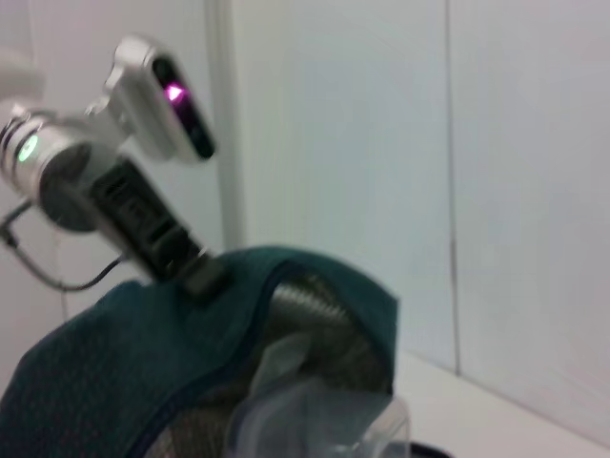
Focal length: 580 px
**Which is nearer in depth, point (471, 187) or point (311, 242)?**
point (471, 187)

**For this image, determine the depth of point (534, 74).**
roughly 467 mm

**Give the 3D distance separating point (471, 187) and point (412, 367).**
roughly 241 mm

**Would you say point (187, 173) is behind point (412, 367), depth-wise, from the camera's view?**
yep

